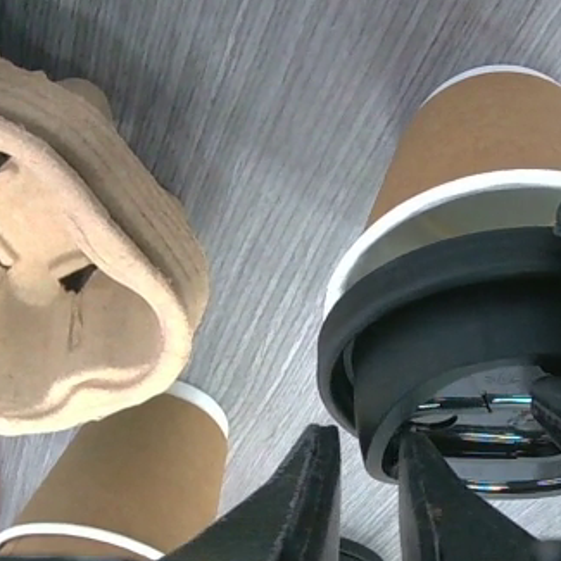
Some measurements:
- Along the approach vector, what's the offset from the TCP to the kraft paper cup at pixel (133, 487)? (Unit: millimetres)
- Roughly 47 mm.
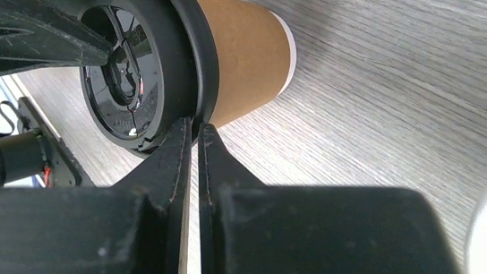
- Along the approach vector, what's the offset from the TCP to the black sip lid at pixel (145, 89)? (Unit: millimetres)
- Roughly 11 mm.
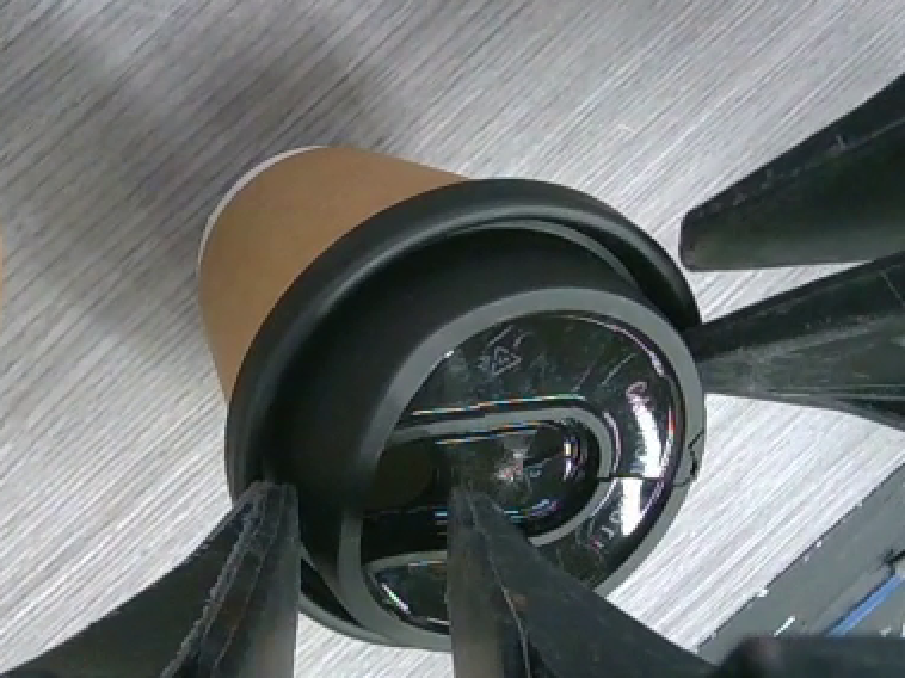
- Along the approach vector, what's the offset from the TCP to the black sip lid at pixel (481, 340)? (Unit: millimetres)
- Roughly 12 mm.
